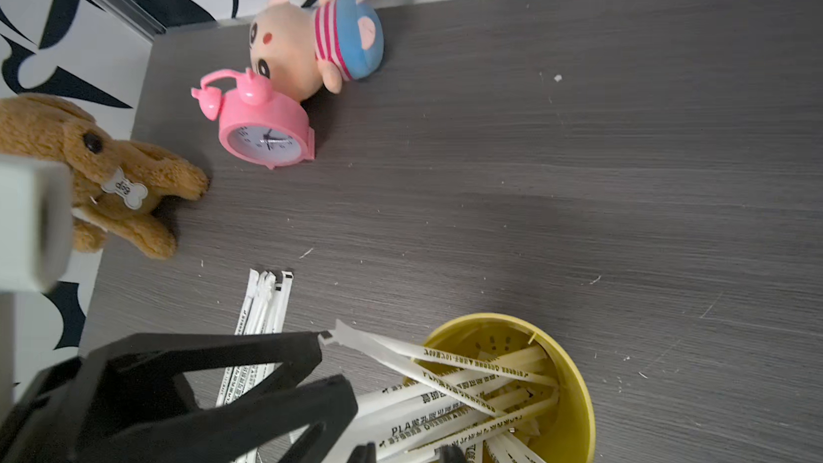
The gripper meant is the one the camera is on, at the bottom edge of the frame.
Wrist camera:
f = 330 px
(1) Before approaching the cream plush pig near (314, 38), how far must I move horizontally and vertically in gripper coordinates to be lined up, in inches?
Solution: 4.6 inches to the left, 5.5 inches up.
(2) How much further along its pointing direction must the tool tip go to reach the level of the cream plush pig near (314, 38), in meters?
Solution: Approx. 0.398 meters.
